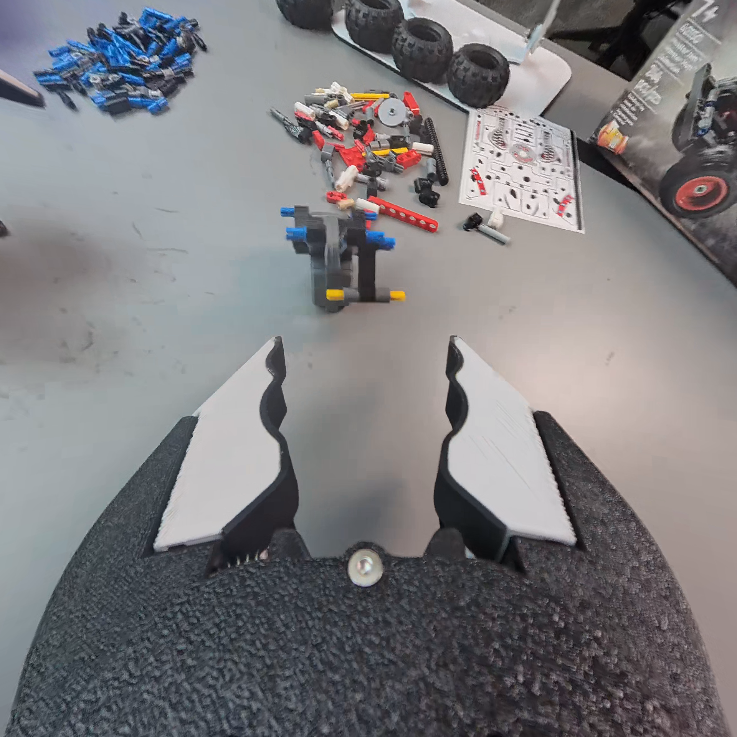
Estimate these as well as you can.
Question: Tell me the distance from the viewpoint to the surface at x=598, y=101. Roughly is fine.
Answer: 33 centimetres, roughly.

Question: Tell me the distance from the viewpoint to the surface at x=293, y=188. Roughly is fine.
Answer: 23 centimetres, roughly.

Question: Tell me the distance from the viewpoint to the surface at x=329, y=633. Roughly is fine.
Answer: 4 centimetres, roughly.

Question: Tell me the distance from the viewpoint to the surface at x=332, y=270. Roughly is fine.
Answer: 15 centimetres, roughly.

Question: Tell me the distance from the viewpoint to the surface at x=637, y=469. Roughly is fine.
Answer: 18 centimetres, roughly.

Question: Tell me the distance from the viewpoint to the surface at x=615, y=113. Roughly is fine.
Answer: 27 centimetres, roughly.

